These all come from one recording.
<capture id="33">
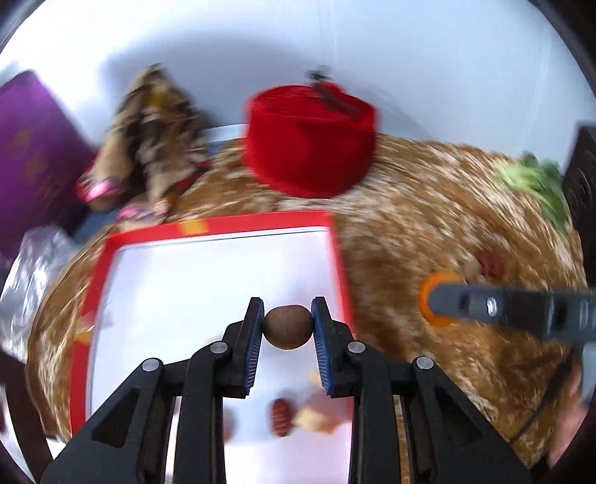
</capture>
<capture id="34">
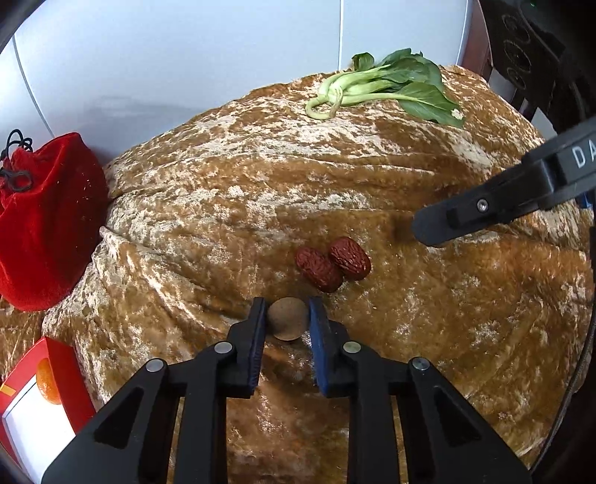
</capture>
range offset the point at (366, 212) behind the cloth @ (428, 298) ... 25 mm.
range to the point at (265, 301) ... 115 mm.
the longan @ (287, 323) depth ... 107 mm.
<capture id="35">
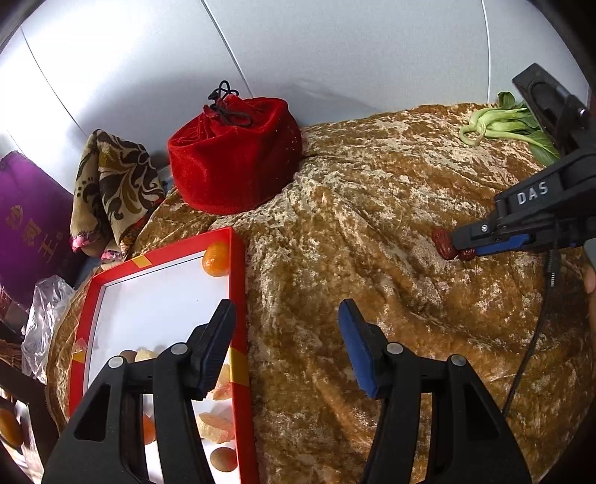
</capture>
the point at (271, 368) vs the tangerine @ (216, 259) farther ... The tangerine @ (216, 259).
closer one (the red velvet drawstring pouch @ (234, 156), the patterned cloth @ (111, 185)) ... The red velvet drawstring pouch.
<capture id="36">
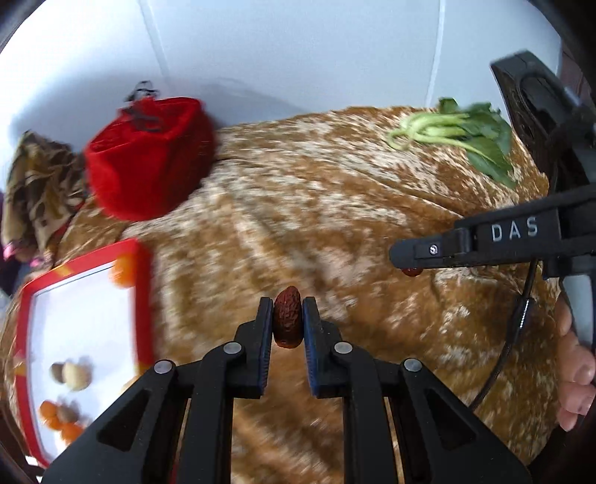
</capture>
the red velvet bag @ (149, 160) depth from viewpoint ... 180 mm.
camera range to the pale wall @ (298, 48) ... 218 mm.
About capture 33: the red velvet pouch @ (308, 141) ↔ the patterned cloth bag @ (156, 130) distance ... 187 mm.
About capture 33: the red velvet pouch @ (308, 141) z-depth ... 207 mm.
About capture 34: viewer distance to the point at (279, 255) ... 136 mm.
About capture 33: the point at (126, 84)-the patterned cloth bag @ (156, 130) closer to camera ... The patterned cloth bag @ (156, 130).
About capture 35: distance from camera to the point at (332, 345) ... 152 mm.
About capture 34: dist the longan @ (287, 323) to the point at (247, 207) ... 82 mm.
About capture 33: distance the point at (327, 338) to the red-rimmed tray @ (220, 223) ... 167 mm.
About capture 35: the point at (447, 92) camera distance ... 231 mm.
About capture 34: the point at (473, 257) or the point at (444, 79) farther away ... The point at (444, 79).
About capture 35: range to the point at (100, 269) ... 280 mm.
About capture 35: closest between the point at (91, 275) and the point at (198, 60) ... The point at (198, 60).
